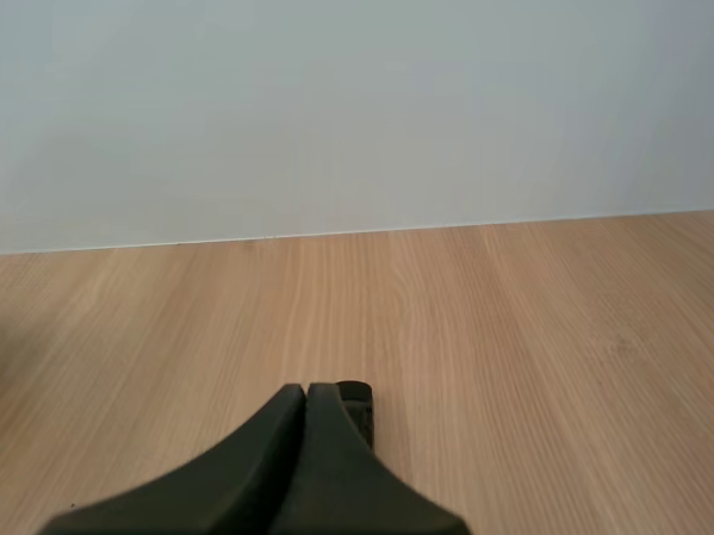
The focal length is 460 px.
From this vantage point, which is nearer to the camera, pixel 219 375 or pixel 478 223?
pixel 219 375

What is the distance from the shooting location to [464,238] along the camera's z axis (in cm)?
41.4

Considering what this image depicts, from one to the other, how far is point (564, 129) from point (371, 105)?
0.528 feet

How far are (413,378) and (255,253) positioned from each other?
7.91 inches

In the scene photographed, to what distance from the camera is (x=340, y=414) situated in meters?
0.099

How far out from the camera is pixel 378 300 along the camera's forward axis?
1.148 feet

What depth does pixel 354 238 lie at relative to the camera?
427mm

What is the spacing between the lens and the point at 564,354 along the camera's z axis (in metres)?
0.291

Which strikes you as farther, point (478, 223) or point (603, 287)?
point (478, 223)

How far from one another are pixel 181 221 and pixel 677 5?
0.430 m

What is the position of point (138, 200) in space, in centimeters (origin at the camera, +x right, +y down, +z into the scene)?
(-19.7, -6.0, 41.8)

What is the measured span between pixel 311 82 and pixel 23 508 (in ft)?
1.061

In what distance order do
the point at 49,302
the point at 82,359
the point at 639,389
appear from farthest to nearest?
the point at 49,302 → the point at 82,359 → the point at 639,389

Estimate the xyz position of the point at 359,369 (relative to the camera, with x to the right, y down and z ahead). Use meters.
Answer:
(0.002, 0.065, 0.294)

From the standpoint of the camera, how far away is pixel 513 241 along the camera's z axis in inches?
15.91

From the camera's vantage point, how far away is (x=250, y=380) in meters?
0.293

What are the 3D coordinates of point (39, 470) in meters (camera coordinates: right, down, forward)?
(-0.174, 0.111, 0.250)

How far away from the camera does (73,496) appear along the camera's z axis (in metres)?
0.236

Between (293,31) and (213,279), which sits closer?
(293,31)

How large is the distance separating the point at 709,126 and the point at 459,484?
365 millimetres

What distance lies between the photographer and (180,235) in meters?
0.438

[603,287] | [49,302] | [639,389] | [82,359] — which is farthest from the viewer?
[49,302]

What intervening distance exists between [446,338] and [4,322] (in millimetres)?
343
